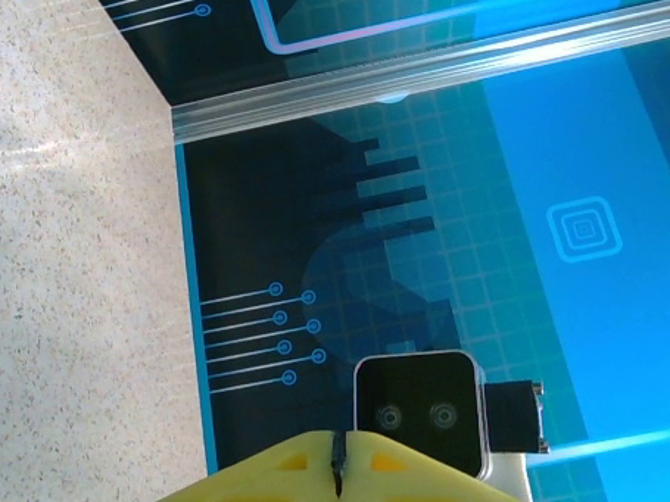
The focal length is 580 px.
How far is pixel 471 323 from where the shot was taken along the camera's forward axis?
67.5 centimetres

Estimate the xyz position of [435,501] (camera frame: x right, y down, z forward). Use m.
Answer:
(0.012, 0.030, 0.069)

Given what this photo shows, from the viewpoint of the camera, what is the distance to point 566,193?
2.330 feet

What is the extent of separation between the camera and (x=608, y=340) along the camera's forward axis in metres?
0.650

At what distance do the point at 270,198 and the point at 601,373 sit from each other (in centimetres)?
45.0

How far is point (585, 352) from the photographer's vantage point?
0.649 m

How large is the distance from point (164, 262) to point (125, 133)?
0.134m

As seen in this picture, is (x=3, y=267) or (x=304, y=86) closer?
(x=3, y=267)

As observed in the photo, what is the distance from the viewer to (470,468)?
0.176 m

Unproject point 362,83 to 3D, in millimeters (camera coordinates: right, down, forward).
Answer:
(37, -225, 768)

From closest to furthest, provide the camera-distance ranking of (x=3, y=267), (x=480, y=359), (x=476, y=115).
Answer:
(x=3, y=267) → (x=480, y=359) → (x=476, y=115)

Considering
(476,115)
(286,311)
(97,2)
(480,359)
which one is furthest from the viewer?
(476,115)

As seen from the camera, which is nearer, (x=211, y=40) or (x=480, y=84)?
(x=211, y=40)

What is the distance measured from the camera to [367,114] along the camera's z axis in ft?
2.547

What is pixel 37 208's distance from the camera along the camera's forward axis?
0.371 m

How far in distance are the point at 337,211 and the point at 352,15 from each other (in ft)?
0.777

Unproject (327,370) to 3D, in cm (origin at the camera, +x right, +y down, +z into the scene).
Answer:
(-0.9, 14.1, 67.6)

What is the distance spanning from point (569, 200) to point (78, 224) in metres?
0.559

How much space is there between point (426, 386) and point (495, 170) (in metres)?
0.587

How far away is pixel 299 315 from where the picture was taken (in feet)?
2.298

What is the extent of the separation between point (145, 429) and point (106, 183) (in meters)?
0.209

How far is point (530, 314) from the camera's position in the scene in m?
0.670

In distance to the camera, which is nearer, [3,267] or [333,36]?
[3,267]
